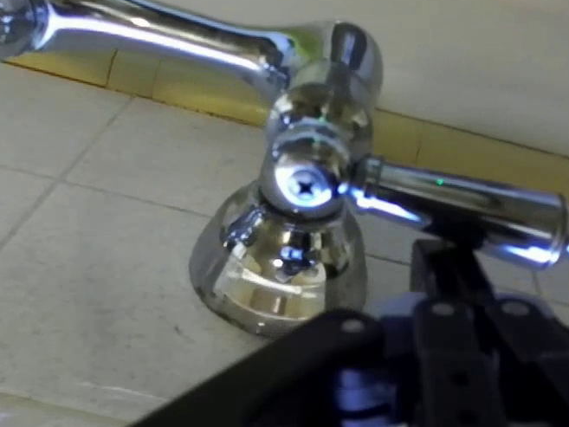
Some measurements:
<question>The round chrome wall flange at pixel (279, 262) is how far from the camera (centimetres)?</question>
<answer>Approximately 23.1 cm.</answer>
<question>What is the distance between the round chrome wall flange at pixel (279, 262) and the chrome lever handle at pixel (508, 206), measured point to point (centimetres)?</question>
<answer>Approximately 10.4 cm.</answer>
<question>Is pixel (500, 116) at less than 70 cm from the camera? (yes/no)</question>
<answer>Yes.</answer>
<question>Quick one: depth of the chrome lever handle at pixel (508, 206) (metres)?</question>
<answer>Approximately 0.145 m.</answer>
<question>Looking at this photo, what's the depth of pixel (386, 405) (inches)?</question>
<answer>Approximately 4.9 in.</answer>
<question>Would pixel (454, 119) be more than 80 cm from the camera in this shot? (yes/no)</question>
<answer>No.</answer>
